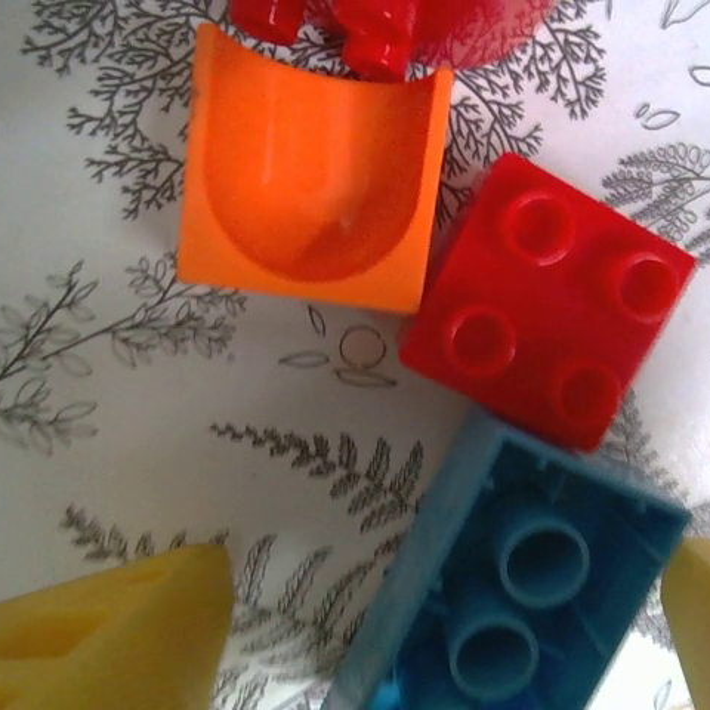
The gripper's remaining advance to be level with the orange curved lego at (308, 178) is 0.5 in.
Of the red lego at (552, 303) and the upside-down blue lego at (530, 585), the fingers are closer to the upside-down blue lego.
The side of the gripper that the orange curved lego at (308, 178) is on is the left.
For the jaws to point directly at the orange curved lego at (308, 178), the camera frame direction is up.
